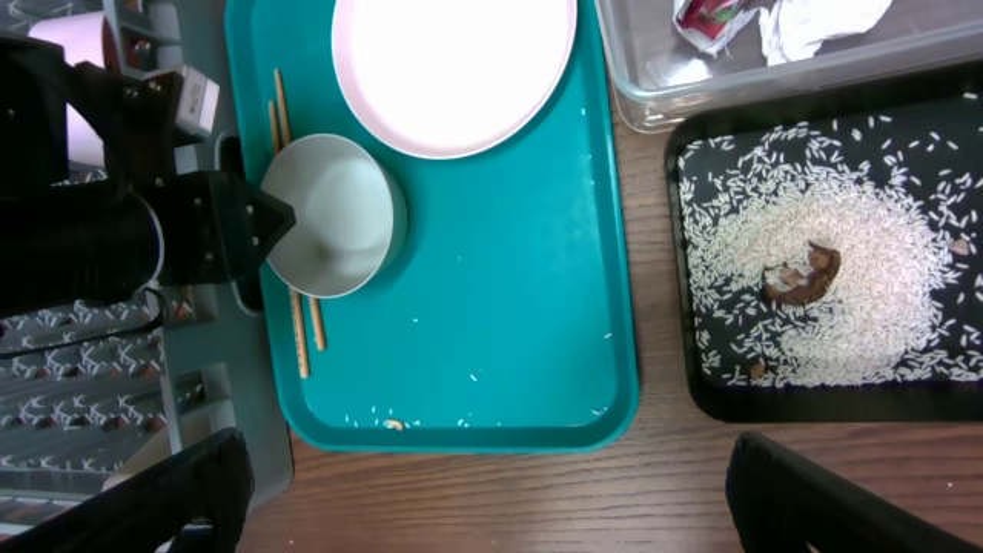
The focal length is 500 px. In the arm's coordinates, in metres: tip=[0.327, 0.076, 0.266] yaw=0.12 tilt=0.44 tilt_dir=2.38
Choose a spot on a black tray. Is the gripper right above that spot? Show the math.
Black tray: at (930, 400)
Spot straight below the gripper: (599, 289)
Offset right in the image: about 0.195 m
Offset up in the image: about -0.058 m
Image right, in the arm's axes = (cos(yaw), sin(yaw)) = (cos(0.12), sin(0.12)) = (0.993, 0.120)
Image up, in the arm's axes = (-sin(yaw), cos(yaw)) = (-0.120, 0.993)
Move = offset right * image right + offset up * image up = 0.195 * (0.993, 0.120) + (-0.058) * (-0.120, 0.993) = (0.201, -0.034) m
Goal = tip + move = (0.327, 0.076) + (0.201, -0.034) = (0.528, 0.042) m
Length of the move = sqrt(0.201^2 + (-0.034)^2) = 0.204 m
Lined up (within 0.02 m)? 0.204 >= 0.02, so no
